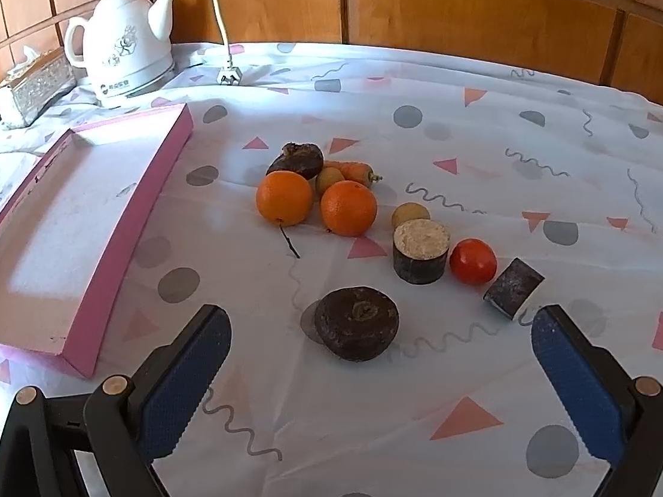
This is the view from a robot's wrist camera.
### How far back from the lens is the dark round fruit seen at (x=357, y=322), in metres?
Maybe 0.180 metres.

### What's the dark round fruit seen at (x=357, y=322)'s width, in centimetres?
Best guess: 4.4 centimetres.

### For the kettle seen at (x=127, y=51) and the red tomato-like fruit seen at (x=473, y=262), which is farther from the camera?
The kettle sits farther back.

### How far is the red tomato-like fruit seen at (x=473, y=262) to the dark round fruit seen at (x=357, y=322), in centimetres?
About 8.1 centimetres.

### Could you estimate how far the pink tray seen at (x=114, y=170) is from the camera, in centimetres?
30.5 centimetres, roughly.

